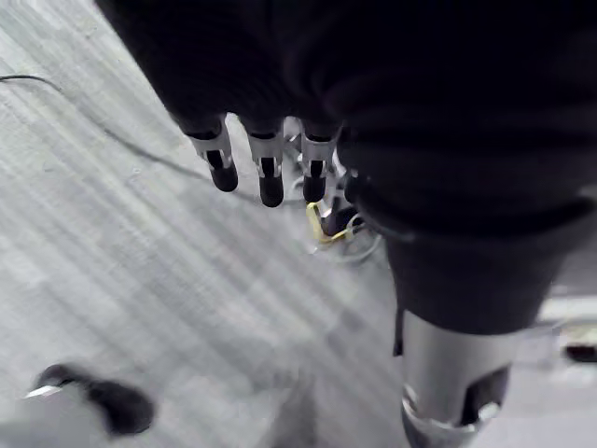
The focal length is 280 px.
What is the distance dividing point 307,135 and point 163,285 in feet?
1.63

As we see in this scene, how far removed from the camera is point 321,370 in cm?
60.1

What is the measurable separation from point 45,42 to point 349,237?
713mm

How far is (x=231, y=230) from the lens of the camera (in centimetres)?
59.1

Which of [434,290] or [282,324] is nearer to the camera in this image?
[434,290]

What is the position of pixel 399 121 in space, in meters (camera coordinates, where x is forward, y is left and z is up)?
(0.071, -0.023, 0.028)

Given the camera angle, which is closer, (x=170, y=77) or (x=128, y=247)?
(x=170, y=77)

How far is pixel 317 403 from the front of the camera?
587 millimetres

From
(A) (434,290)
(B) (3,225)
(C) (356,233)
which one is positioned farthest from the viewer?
(C) (356,233)

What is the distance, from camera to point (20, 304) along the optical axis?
452 millimetres

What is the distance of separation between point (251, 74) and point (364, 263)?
25.15 inches

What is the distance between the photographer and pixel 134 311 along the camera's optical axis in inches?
20.05

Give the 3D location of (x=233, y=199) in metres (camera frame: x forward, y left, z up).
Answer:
(0.603, 0.156, 0.072)

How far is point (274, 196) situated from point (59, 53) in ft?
2.04

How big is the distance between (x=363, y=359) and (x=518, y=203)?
643mm

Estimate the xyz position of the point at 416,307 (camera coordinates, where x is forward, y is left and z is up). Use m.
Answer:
(0.120, -0.047, -0.032)

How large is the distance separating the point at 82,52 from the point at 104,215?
1.044 feet

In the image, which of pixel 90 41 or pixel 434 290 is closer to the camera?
pixel 434 290

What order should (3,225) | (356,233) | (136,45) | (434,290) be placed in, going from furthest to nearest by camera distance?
(356,233)
(3,225)
(434,290)
(136,45)

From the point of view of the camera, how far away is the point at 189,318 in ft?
1.76

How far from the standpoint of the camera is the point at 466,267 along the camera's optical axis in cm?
8.9

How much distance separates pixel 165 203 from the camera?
556 mm

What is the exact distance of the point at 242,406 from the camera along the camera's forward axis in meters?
0.54
